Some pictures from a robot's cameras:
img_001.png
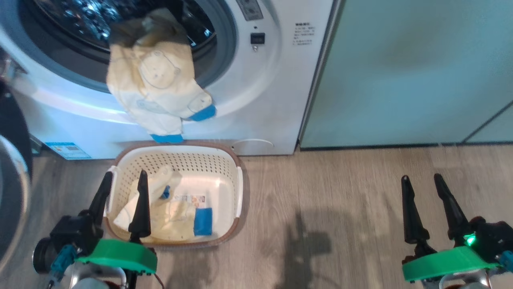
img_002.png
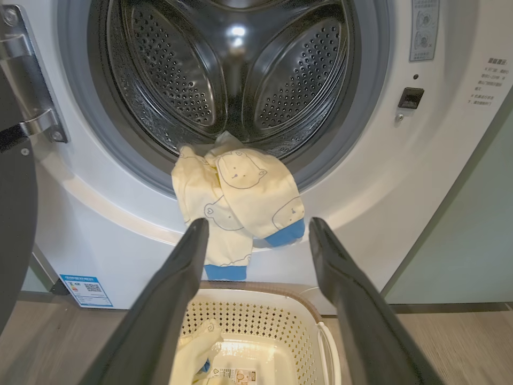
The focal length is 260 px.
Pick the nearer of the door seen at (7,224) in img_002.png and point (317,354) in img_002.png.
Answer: the door seen at (7,224) in img_002.png
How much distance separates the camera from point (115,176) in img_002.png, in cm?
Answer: 34.8cm
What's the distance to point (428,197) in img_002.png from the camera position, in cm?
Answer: 34.5cm
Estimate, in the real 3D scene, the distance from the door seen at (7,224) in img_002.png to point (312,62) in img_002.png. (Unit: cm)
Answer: 38.0cm
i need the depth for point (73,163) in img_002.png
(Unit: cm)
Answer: 33.3cm
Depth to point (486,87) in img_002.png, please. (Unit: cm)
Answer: 24.9cm
